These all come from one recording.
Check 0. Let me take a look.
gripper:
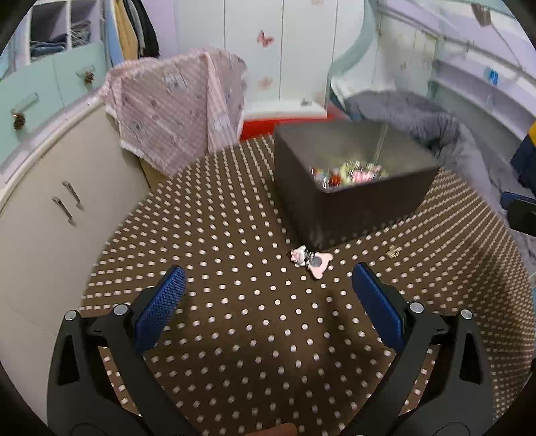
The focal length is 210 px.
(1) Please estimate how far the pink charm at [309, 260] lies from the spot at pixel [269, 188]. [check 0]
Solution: Around 0.095 m.
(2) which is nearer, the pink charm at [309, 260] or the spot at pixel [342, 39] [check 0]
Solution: I'd say the pink charm at [309, 260].
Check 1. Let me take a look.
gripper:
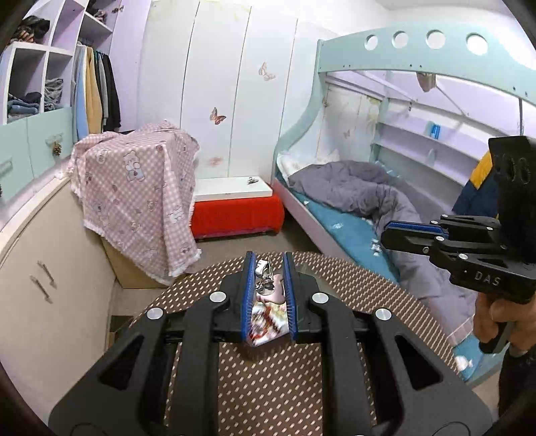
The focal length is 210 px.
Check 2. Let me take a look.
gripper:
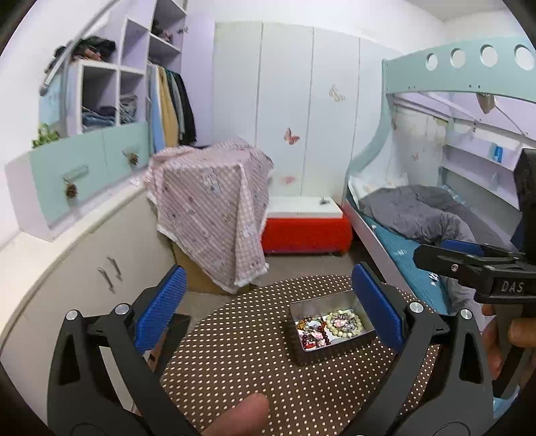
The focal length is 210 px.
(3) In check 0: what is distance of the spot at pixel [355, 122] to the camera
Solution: Approximately 0.193 m.
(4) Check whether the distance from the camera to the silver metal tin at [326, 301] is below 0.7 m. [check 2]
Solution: yep
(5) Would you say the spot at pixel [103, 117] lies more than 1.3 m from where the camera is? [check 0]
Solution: nope
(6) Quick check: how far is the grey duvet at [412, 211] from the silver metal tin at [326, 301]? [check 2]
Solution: The distance is about 1.217 m.
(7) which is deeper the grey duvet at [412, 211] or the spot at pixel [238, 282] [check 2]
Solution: My answer is the grey duvet at [412, 211].
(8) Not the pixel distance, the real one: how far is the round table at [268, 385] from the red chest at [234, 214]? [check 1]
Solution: Estimated: 1.283 m.
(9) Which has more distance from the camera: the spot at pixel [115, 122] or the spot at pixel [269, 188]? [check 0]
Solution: I'd go with the spot at pixel [115, 122].
